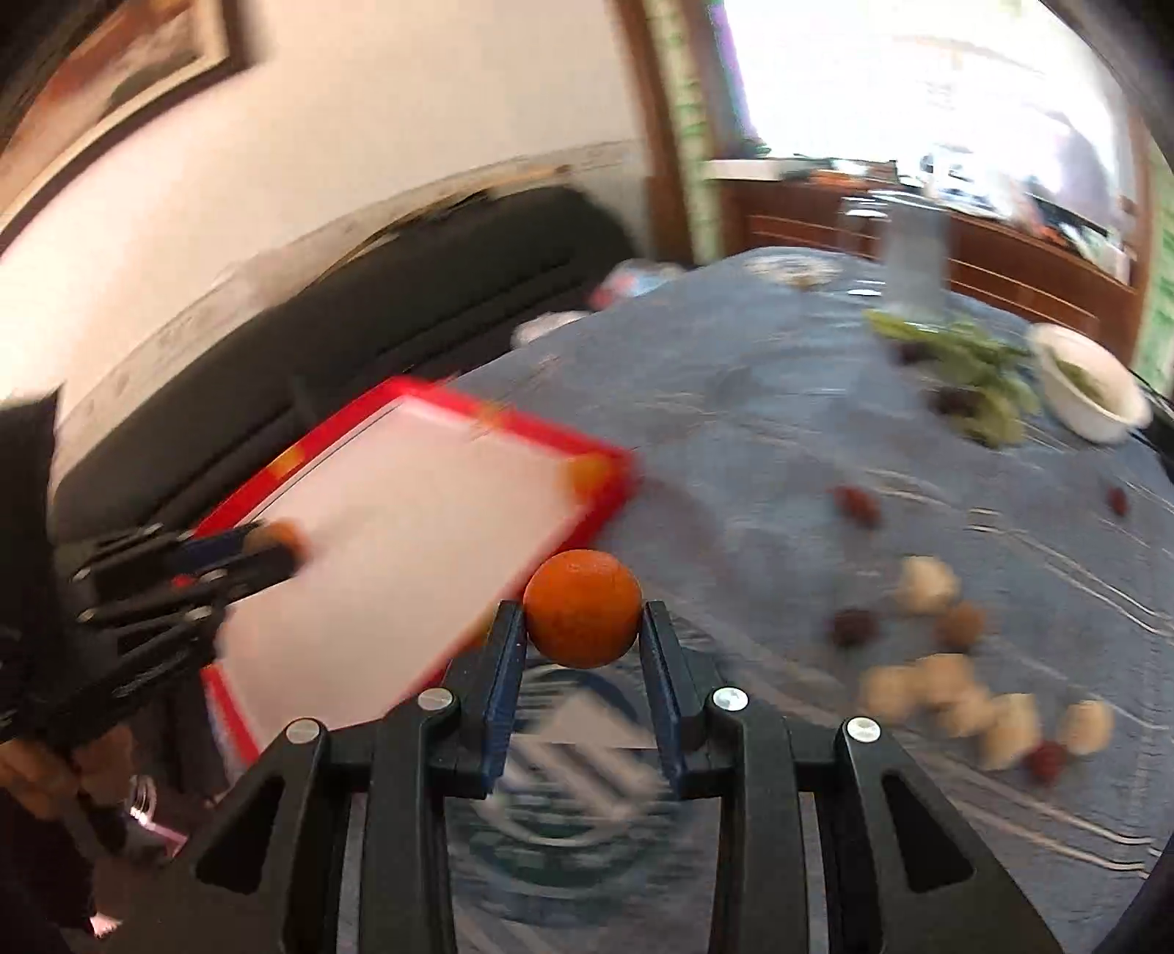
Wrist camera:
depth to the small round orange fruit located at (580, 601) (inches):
4
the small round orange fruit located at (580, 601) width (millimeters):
30
